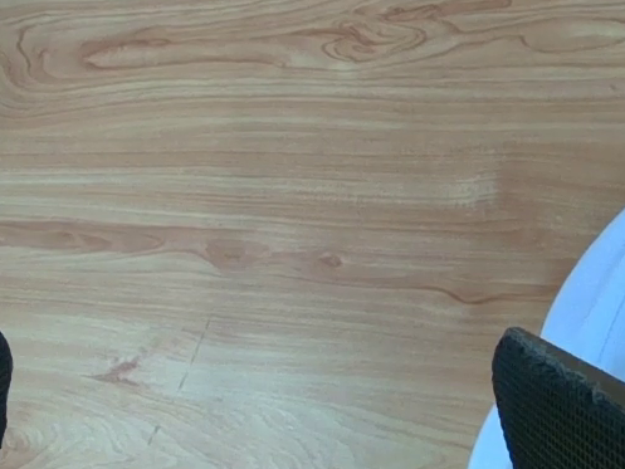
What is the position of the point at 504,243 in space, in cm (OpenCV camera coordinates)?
(7.7, 0.4, 33.4)

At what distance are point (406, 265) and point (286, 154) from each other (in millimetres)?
75

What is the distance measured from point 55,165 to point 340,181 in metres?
0.15

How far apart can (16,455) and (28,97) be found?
181 millimetres

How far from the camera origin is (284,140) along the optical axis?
0.37 m

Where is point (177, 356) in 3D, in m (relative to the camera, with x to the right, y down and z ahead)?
(-0.061, 0.055, 0.364)

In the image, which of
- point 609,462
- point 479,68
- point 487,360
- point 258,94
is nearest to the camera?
point 609,462

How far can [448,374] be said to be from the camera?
0.33 meters

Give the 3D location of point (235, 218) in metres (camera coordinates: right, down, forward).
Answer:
(-0.035, -0.007, 0.368)

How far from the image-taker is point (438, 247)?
13.42 inches

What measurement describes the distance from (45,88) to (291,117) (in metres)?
0.14

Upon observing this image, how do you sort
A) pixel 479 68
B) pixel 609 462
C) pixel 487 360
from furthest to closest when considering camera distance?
1. pixel 479 68
2. pixel 487 360
3. pixel 609 462

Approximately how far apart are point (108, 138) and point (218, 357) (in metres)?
0.12

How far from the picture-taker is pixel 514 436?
0.466ft

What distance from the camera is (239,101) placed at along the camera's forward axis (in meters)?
0.38

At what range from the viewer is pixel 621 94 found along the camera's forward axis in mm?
332

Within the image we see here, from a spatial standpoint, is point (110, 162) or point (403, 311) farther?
point (110, 162)

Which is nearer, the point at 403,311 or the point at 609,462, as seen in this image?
the point at 609,462

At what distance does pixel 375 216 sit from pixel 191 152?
0.09 m

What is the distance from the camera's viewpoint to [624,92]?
0.33 meters

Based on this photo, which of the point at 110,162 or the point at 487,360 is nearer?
the point at 487,360

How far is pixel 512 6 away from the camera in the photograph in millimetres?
352

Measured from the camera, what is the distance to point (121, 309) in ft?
1.23
